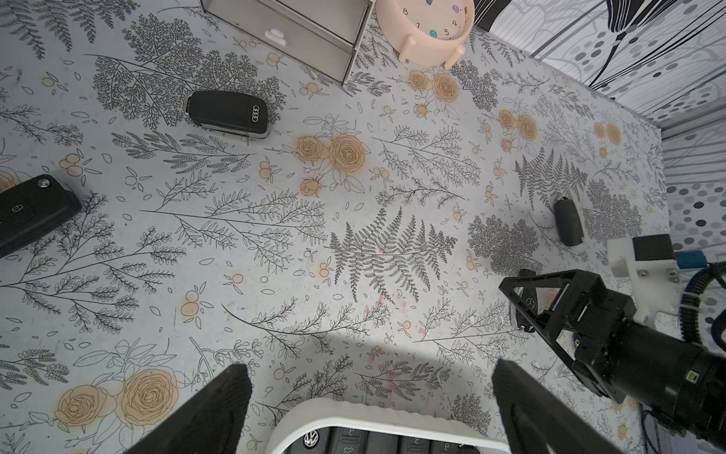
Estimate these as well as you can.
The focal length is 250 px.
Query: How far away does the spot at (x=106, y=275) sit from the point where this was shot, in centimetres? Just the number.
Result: 20.3
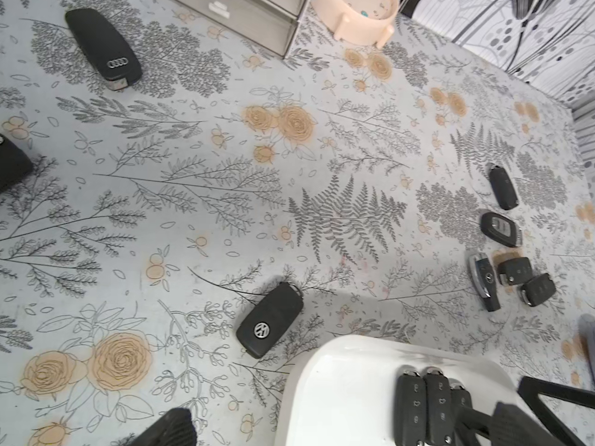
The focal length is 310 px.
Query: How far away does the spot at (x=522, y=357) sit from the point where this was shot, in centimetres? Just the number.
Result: 38.0
